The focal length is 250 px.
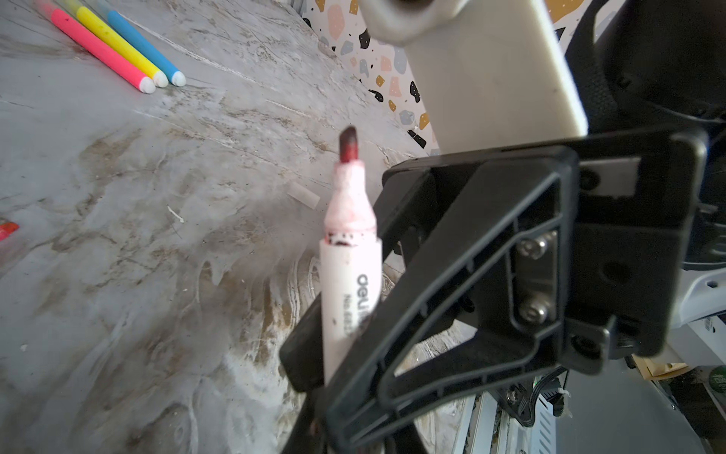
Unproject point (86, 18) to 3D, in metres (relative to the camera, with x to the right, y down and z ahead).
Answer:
(-0.275, -0.208, 0.259)

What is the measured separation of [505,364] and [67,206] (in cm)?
27.5

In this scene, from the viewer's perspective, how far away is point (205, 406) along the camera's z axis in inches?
6.42

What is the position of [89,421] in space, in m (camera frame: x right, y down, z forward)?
(-0.144, 0.091, 0.136)

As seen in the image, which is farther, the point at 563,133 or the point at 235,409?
the point at 235,409

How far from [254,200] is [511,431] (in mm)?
364

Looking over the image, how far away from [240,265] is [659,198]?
0.785 ft

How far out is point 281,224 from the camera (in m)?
0.27

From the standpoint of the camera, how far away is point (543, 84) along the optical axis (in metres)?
0.08

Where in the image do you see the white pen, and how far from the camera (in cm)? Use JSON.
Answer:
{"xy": [350, 275], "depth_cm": 6.0}

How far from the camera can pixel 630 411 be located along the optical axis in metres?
0.44

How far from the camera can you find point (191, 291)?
7.57 inches

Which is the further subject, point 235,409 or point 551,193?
point 235,409

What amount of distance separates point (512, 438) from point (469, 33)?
0.36 metres

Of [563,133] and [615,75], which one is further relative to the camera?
[615,75]

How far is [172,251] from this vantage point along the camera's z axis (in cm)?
19.9

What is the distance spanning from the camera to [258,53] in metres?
0.42

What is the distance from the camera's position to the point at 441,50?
0.276 feet
